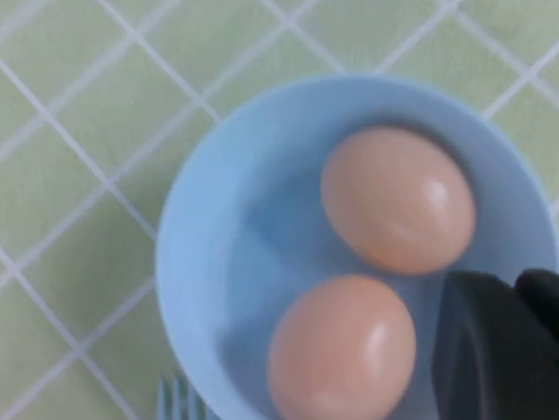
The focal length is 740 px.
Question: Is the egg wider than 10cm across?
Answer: no

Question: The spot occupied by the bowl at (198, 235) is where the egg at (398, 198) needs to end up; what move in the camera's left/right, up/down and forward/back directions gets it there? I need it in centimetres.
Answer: 6.5 left, then 1.4 down, then 2.4 forward

